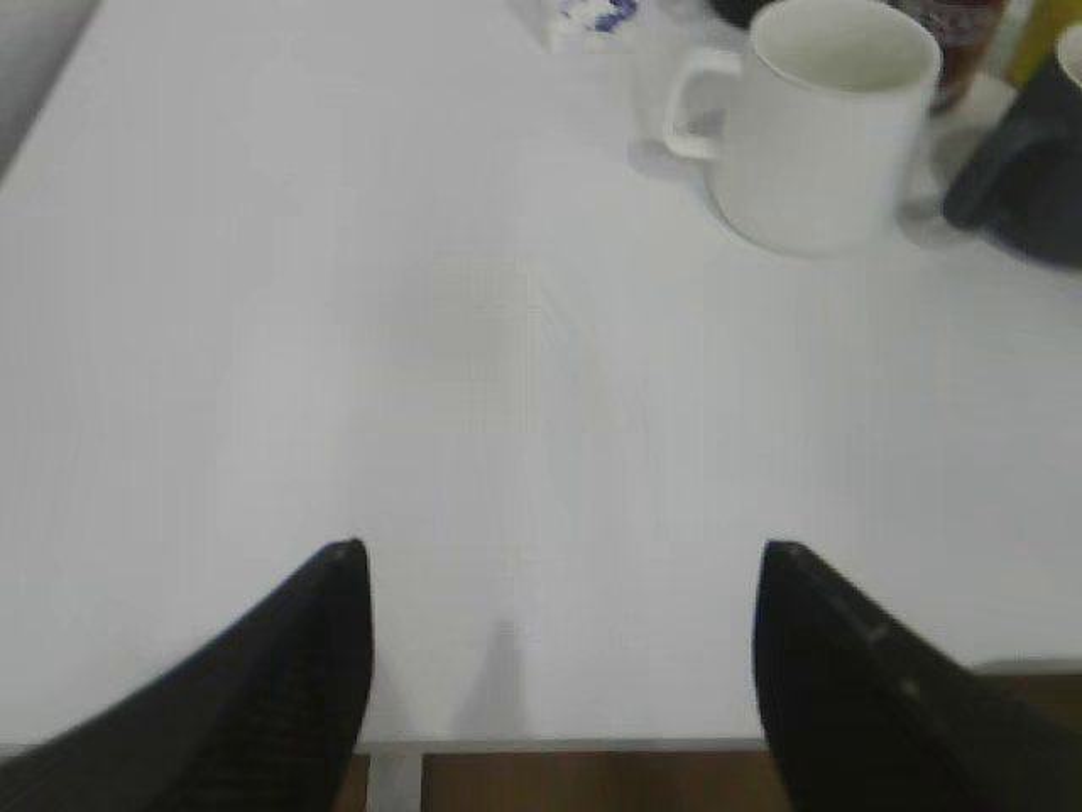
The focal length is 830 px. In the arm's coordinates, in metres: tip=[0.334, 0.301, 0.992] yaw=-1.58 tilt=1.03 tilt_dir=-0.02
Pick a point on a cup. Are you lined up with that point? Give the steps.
Cup: pixel (808, 153)
Spot straight below the gripper: below the image
Gap right in the image ≈ 0.114 m
Gap up in the image ≈ 0.257 m
Image right, in the arm's axes = (cos(yaw), sin(yaw)) = (cos(-1.58), sin(-1.58)) = (-0.009, -1.000)
Image up, in the arm's axes = (-sin(yaw), cos(yaw)) = (1.000, -0.009)
Move = gap right * image right + gap up * image up = 0.114 * (-0.009, -1.000) + 0.257 * (1.000, -0.009) = (0.256, -0.116) m
Goal = tip + move = (0.334, 0.301) + (0.256, -0.116) = (0.590, 0.185) m
Length of the move = sqrt(0.256^2 + (-0.116)^2) = 0.281 m
Lined up (within 0.02 m)? 0.281 >= 0.02, so no
